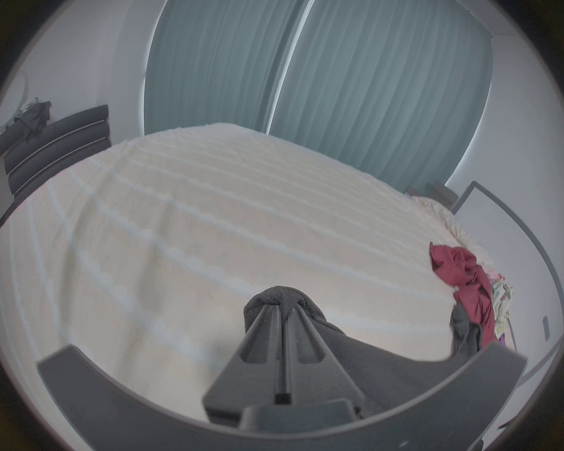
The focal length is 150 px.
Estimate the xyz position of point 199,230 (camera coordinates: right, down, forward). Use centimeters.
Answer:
(-11.3, 0.7, 19.3)

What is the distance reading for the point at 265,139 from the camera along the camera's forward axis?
0.77 meters

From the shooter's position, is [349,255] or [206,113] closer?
[349,255]

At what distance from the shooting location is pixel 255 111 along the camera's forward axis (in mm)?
1078

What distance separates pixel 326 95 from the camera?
91.2 cm

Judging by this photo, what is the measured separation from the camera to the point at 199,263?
0.16 meters

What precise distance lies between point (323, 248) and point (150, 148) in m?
0.55

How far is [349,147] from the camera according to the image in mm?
1121

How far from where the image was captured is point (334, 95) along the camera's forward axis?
89.9 centimetres

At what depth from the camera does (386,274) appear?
0.23 meters

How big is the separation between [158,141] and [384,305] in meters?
0.74

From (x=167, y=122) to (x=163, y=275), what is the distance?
6.431ft

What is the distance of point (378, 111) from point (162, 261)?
4.865 ft

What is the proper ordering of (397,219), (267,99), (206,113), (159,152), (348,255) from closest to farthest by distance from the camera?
(348,255), (159,152), (397,219), (267,99), (206,113)

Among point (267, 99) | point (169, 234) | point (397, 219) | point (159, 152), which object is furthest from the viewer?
point (267, 99)

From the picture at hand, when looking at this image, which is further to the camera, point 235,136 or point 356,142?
point 356,142

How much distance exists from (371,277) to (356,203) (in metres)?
0.27

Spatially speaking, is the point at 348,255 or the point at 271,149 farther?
the point at 271,149

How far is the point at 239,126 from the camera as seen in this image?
887 millimetres

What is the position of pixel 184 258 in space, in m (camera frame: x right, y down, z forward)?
(-0.112, 0.039, 0.156)

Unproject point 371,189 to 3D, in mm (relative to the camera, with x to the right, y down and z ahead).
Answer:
(414, -164, 633)

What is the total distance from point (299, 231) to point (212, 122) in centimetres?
150.7

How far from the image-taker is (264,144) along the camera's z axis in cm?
66.6
